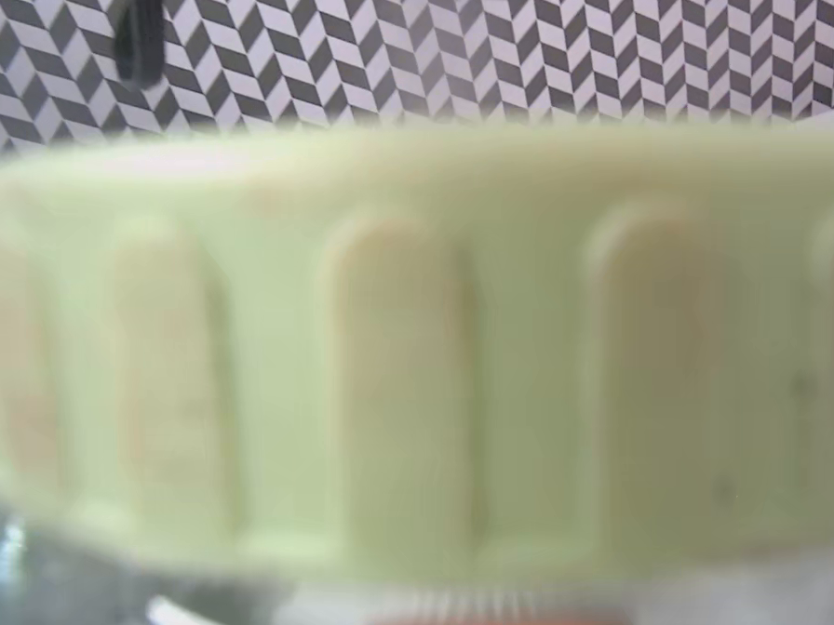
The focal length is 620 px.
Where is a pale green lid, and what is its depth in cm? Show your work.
Location: (484, 353)
Edges: (464, 130), (473, 582)
Apparent size = sqrt((473 - 464)^2 + (582 - 130)^2) = 452 px
Real size: about 2.6 cm
Distance = focal length * real size / apparent size = 620 * 2.6 / 452 = 3.6 cm
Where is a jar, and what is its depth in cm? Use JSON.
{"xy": [472, 443], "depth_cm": 3.8}
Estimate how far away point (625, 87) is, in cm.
64.3
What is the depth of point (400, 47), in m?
0.592
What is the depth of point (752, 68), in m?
0.660
